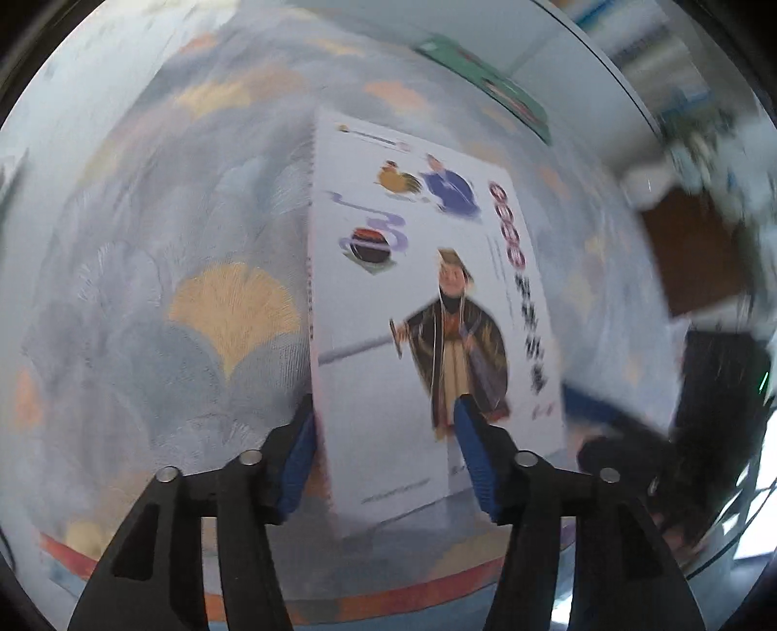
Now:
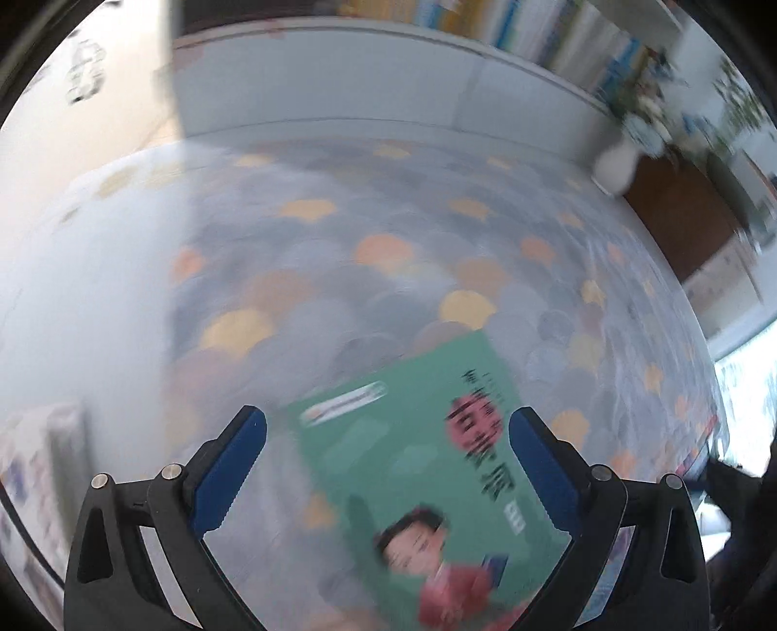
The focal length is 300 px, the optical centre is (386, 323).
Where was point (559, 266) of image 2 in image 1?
[573, 208]
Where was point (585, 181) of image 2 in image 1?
[613, 182]
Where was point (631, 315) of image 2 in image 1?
[625, 290]
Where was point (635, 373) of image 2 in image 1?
[620, 337]
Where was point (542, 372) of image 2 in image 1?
[542, 267]
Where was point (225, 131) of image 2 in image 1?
out of view
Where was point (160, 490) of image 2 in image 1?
on the gripper
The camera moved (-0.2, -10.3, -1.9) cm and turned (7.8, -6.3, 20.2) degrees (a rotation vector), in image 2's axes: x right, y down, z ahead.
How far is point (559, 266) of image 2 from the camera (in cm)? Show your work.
Same point in image 1: (573, 208)
Lens distortion: too large to triangulate
Depth ~ 29.3 cm
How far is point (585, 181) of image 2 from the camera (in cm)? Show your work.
Same point in image 1: (613, 182)
Lens distortion: too large to triangulate
Depth ~ 45.1 cm
